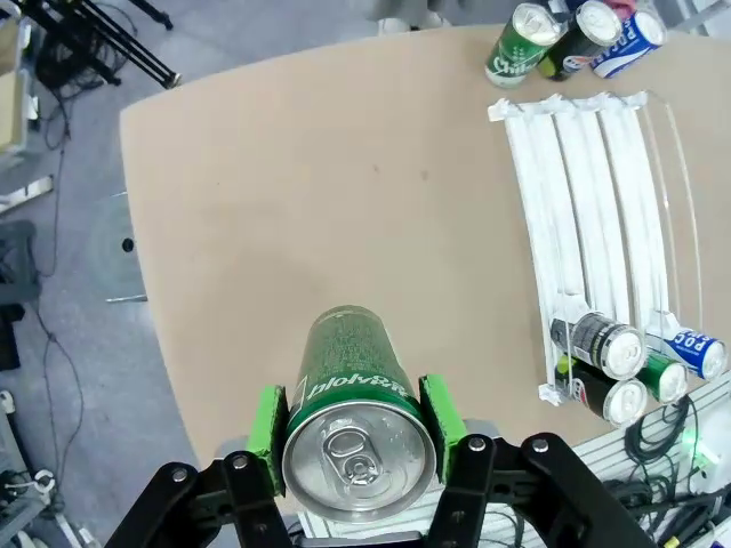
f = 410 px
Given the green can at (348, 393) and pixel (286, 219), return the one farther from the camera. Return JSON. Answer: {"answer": "pixel (286, 219)"}
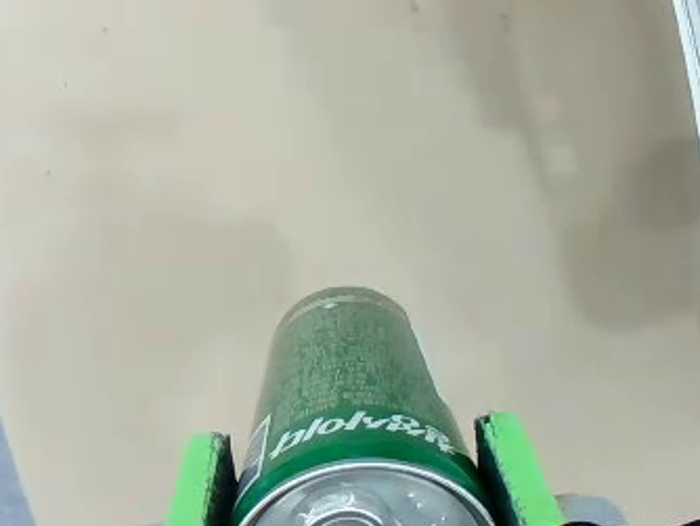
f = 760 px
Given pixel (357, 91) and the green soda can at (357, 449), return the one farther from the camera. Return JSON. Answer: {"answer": "pixel (357, 91)"}
